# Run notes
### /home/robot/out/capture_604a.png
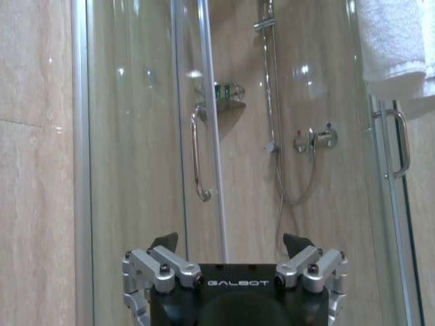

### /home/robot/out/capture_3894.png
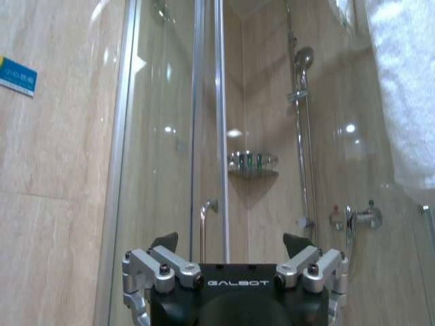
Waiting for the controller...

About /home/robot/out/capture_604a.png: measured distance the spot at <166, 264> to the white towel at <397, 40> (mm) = 490
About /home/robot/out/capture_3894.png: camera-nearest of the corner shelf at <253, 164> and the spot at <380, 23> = spot at <380, 23>
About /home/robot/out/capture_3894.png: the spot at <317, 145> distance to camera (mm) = 1058
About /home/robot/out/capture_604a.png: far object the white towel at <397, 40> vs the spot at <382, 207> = spot at <382, 207>
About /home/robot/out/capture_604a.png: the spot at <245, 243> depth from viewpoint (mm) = 1150
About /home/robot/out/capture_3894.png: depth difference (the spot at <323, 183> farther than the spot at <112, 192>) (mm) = 331
